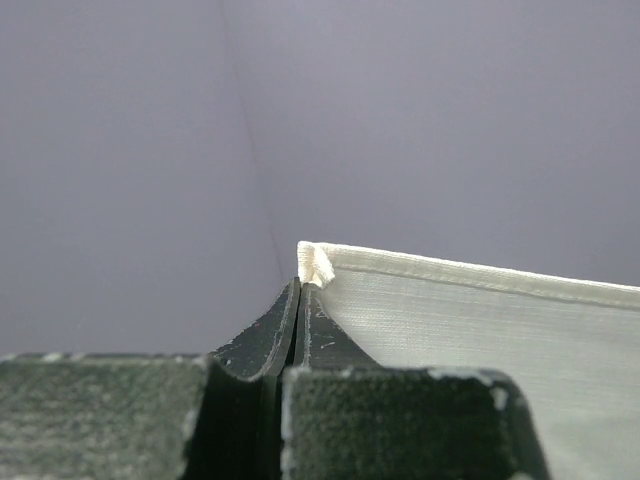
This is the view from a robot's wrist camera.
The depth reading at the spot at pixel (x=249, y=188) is 71.2 centimeters.
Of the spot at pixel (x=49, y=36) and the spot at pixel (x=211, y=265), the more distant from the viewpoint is the spot at pixel (x=211, y=265).
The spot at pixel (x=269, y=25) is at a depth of 60.9 centimeters.
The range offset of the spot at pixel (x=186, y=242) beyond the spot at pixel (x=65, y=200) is 14.9 centimeters.
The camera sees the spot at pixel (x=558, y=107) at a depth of 57.4 centimeters.
